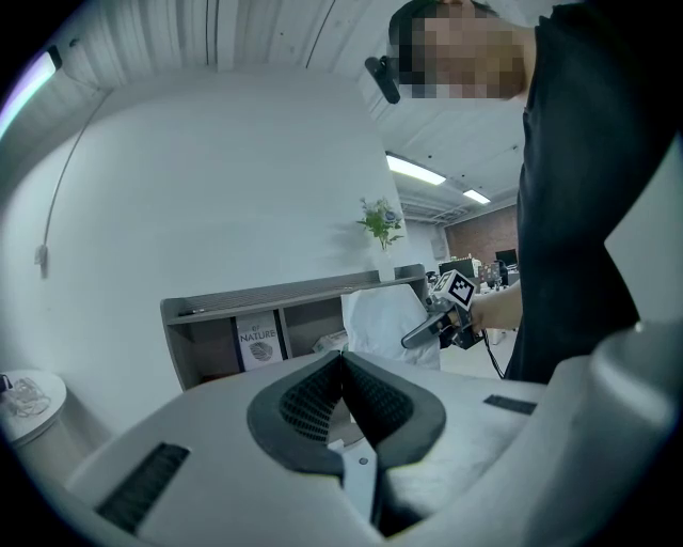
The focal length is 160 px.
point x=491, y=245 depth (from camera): 348.6 centimetres.
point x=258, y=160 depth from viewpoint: 52.3 centimetres.
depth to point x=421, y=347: 30.4 centimetres.
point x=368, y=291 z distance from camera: 35.3 centimetres.
